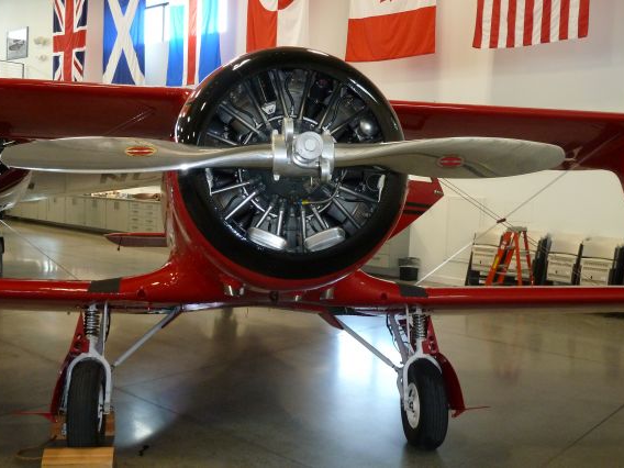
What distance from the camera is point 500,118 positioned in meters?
3.58

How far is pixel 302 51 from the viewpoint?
2369 mm

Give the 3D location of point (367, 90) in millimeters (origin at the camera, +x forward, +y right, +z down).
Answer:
(2398, 216, -559)

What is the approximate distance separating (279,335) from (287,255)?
331 cm

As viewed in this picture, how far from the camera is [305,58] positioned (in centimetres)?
235

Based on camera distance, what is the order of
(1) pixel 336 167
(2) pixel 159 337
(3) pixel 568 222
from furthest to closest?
(3) pixel 568 222 → (2) pixel 159 337 → (1) pixel 336 167

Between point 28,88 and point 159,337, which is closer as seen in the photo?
point 28,88

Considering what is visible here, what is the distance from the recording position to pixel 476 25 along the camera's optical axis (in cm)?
802

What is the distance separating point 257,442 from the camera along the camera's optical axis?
3.06 m

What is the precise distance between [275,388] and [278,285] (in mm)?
1728

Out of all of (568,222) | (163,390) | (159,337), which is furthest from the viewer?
(568,222)

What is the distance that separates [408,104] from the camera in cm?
336

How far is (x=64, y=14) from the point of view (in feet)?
44.8

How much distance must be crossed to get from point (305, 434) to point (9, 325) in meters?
3.58

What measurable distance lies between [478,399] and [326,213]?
2.09 metres

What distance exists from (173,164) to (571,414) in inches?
112

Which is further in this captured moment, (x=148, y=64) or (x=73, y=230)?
(x=73, y=230)

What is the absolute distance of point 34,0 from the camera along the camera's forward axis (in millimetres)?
17033

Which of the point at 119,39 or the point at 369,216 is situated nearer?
the point at 369,216

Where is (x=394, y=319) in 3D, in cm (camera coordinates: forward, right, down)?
(350, 47, 48)

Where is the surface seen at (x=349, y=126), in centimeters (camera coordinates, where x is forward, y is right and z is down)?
(243, 15, -42)

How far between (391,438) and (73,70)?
41.7 feet

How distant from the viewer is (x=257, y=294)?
9.47ft
